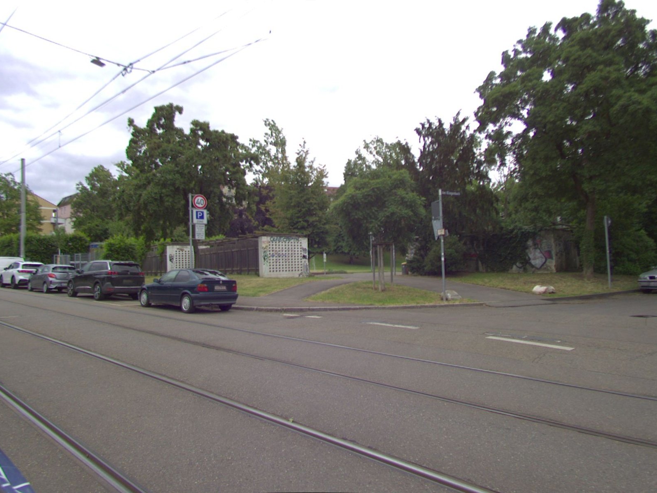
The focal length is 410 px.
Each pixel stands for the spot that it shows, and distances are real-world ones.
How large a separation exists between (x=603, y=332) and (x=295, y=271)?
19.5 meters

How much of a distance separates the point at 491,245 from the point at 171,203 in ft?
59.1

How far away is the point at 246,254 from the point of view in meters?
26.3

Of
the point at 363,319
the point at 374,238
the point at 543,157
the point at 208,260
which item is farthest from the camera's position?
the point at 208,260

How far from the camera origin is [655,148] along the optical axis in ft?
52.4

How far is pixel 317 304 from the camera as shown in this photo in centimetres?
1456

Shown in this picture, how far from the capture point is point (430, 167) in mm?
24315

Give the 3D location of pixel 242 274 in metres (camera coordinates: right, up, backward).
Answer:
(-5.69, -1.80, -26.70)

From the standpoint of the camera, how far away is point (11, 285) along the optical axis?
2394cm

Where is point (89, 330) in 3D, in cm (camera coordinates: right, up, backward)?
(-577, -196, -966)

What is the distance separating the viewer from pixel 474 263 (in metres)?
25.5

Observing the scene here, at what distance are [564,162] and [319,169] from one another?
22004mm

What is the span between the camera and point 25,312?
13835 mm

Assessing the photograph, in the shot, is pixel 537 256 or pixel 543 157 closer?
pixel 543 157

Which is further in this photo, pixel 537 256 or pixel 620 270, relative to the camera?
pixel 537 256

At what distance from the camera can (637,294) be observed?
55.6 feet

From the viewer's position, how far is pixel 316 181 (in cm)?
3599

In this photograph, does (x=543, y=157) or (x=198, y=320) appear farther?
(x=543, y=157)

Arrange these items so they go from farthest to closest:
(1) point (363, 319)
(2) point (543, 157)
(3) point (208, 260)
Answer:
(3) point (208, 260) > (2) point (543, 157) > (1) point (363, 319)

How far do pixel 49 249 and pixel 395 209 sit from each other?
1367 inches

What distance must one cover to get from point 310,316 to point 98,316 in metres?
6.53

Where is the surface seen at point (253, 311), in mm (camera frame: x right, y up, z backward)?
(-2563, -2153, -13834)

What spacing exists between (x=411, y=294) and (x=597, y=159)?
9.86 metres
